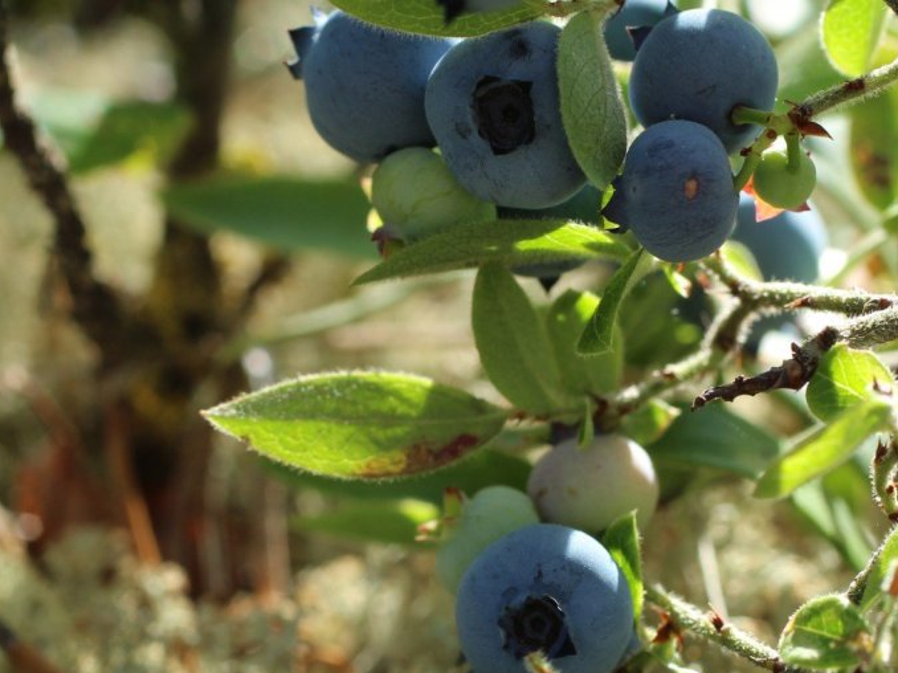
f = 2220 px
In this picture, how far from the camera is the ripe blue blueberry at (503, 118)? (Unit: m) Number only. 0.13
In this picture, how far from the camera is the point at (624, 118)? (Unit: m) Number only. 0.13
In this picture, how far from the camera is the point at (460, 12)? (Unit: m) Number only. 0.12
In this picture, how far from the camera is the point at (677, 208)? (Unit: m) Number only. 0.12
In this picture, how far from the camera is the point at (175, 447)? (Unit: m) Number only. 0.21
